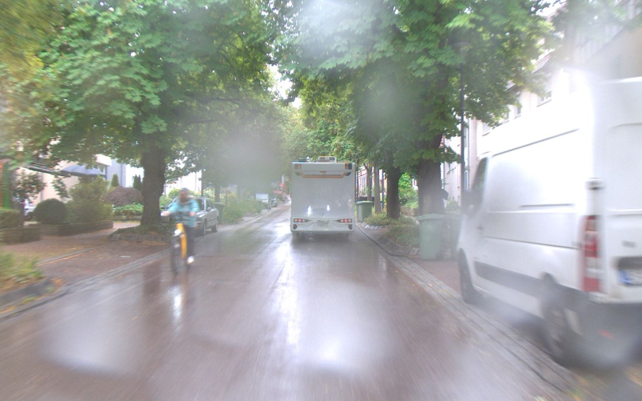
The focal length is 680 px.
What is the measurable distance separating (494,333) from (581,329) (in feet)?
6.25

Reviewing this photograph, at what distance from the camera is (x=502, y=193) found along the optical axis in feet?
26.8

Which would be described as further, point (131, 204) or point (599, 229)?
point (131, 204)

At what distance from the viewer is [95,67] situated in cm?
1714

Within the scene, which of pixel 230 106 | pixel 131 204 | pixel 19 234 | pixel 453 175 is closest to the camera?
pixel 19 234

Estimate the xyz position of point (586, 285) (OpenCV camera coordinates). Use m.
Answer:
(2.26, 0.69, 5.75)

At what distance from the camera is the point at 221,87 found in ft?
92.9

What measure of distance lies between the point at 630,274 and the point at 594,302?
38cm

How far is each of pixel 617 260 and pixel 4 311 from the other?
292 inches

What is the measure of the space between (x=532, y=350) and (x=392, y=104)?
14.4 meters

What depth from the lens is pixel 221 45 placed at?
82.2 feet

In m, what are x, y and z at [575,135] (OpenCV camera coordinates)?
(2.29, -0.56, 6.06)

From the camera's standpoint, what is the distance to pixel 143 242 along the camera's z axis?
21.1m

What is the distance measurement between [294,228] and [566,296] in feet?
55.2

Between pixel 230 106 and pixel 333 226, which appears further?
pixel 230 106

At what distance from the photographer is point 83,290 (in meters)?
11.5

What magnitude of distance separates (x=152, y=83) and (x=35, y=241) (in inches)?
229

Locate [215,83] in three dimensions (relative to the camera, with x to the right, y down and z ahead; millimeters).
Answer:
(-3966, -4190, 25476)

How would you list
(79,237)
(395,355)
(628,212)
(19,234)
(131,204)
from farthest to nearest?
(131,204)
(79,237)
(19,234)
(395,355)
(628,212)

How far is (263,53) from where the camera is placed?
72.9 ft

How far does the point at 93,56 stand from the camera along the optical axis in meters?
17.3

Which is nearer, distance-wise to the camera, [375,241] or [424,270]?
[424,270]

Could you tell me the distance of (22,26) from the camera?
1078cm
